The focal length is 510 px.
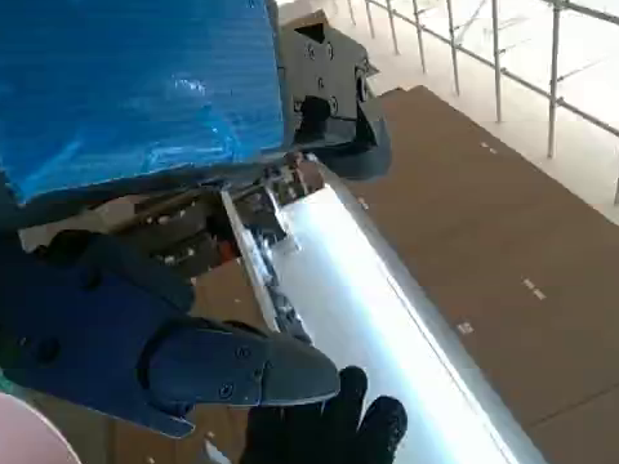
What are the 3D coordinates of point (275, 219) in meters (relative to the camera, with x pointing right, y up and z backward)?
(-0.223, 0.077, -3.277)

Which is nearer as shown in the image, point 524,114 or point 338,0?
point 524,114

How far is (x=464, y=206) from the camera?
8.333 ft

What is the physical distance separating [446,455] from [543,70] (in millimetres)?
2497

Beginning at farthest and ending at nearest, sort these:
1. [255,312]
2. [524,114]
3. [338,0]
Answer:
[338,0]
[524,114]
[255,312]

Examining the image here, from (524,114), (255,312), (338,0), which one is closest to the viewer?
(255,312)

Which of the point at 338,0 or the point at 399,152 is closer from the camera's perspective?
the point at 399,152

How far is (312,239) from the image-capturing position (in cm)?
315.9

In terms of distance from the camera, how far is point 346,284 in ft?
9.12

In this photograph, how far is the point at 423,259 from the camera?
2.38 m

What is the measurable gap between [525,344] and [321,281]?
48.06 inches

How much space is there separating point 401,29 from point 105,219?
9.813 feet

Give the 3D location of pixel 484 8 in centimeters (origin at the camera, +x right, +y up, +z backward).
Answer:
(122.3, 156.7, -361.7)

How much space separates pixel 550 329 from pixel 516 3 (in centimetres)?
238.5

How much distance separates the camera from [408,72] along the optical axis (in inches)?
163.14

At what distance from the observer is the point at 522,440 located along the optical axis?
1.66 m

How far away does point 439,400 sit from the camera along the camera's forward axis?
2.13m

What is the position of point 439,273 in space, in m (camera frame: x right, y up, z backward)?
(0.578, -0.189, -2.281)

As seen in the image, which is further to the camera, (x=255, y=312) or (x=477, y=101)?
(x=477, y=101)

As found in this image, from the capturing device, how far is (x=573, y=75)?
3.08 meters

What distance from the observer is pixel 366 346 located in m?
2.44

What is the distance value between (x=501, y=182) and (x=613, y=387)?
3.901 ft

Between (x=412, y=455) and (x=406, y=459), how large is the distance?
26 mm
